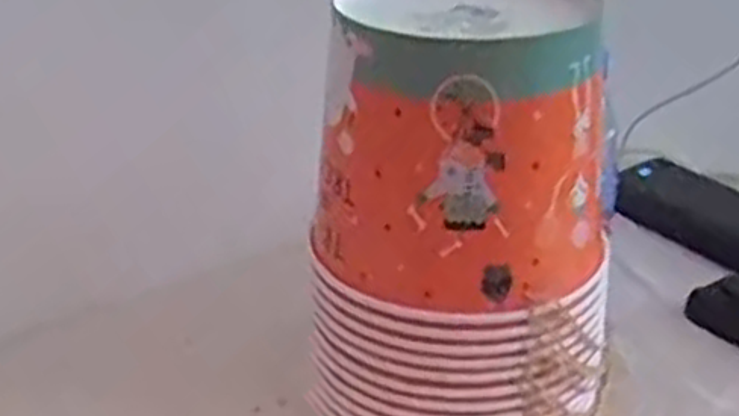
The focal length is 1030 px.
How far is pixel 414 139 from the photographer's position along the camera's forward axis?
1.554 ft

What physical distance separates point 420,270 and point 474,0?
0.150 metres

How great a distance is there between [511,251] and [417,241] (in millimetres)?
45

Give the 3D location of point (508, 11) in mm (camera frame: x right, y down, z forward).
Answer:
(70, -100, 522)

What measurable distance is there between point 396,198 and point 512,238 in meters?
0.058

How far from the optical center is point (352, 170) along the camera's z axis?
495 mm

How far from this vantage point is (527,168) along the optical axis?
18.71 inches

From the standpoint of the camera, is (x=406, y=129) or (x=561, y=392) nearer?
(x=406, y=129)

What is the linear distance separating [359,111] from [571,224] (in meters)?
0.117

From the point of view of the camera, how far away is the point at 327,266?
20.86 inches

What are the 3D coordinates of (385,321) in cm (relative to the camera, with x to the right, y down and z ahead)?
(0.8, 5.7, 51.5)

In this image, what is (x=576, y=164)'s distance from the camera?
0.491 meters

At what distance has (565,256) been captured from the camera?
19.71 inches

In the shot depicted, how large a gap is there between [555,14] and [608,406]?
0.227 metres

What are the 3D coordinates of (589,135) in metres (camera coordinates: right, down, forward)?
(0.107, -0.035, 0.500)

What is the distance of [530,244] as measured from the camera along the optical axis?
0.487 metres

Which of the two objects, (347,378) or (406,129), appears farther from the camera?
(347,378)

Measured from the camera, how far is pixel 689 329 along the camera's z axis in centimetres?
66.5

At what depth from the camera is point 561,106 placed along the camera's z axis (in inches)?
18.58

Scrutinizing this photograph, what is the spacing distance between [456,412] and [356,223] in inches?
4.38

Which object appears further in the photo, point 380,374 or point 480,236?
point 380,374
